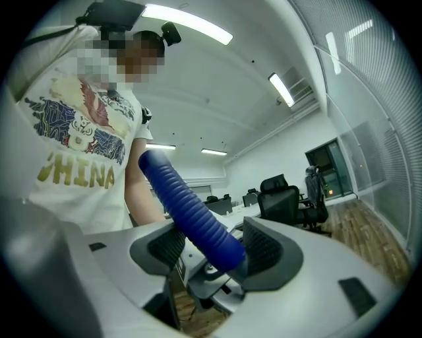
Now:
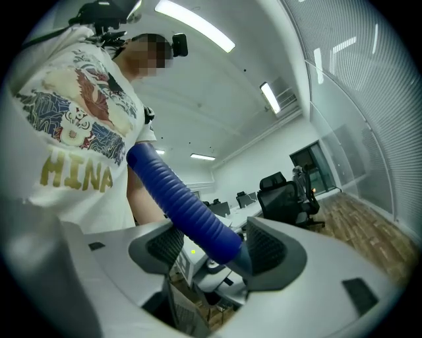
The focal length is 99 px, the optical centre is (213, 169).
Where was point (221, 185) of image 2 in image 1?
[232, 181]
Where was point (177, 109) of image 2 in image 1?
[186, 106]
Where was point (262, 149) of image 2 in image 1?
[275, 145]
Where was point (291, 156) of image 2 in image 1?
[306, 153]
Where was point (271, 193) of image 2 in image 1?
[271, 196]
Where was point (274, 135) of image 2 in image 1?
[289, 130]
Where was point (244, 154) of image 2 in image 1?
[256, 150]
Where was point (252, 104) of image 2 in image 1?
[263, 97]
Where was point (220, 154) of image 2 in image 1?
[232, 149]
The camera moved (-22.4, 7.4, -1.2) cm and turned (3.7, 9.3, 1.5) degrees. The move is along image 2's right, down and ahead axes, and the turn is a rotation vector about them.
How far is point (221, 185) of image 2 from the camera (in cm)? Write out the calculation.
Match in image 1: (232, 181)
Lens distortion: small
With the camera's turn undone = (232, 181) rotated by (-3.7, -9.3, -1.5) degrees = (216, 187)
Parallax in x = 216 − 221 = -5 px, too small to triangulate
Depth by eye ≈ 528.9 cm
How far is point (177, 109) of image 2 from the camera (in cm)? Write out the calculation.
Match in image 1: (186, 106)
Lens distortion: too large to triangulate
Depth by eye ≈ 245.5 cm
